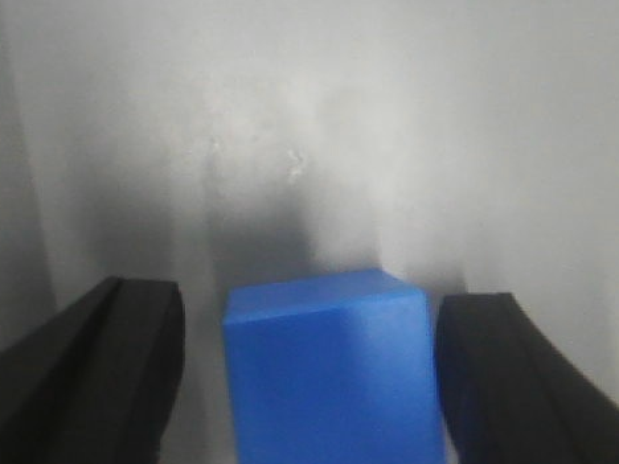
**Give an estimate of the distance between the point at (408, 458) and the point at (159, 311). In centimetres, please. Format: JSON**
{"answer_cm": 4.8}

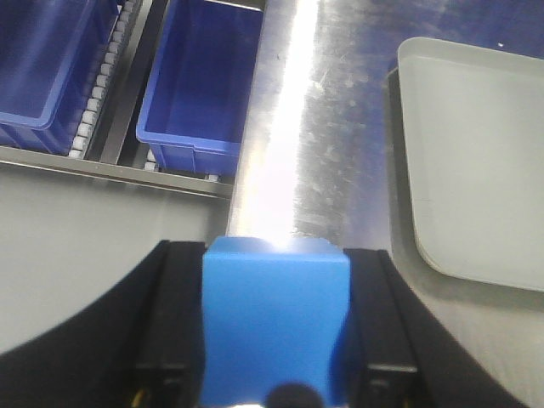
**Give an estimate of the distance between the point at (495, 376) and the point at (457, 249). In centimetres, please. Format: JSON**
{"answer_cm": 8.2}

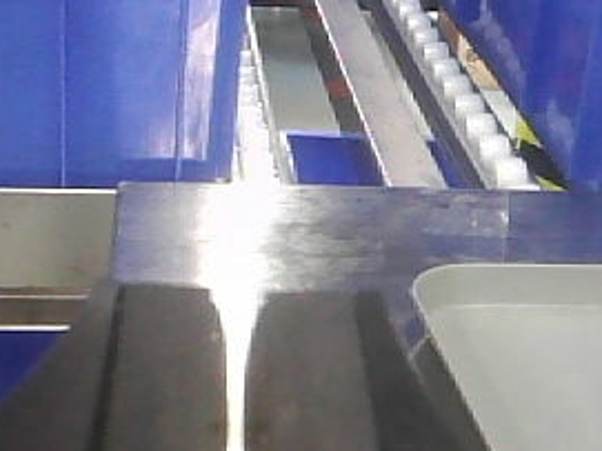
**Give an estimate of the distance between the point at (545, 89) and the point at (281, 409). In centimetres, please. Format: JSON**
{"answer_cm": 66.2}

